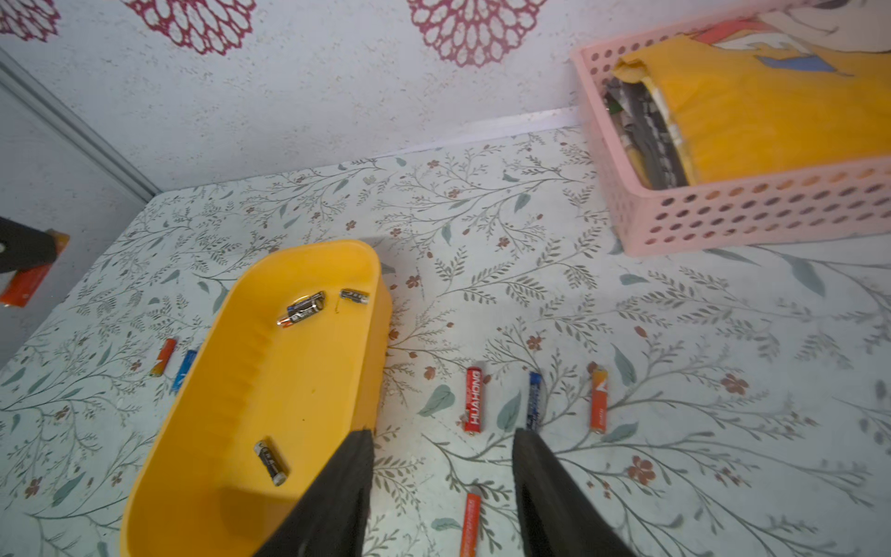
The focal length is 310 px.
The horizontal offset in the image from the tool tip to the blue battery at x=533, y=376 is seven centimetres right.
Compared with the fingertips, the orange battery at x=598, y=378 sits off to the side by twelve centimetres right.
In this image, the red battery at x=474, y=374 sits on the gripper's right.
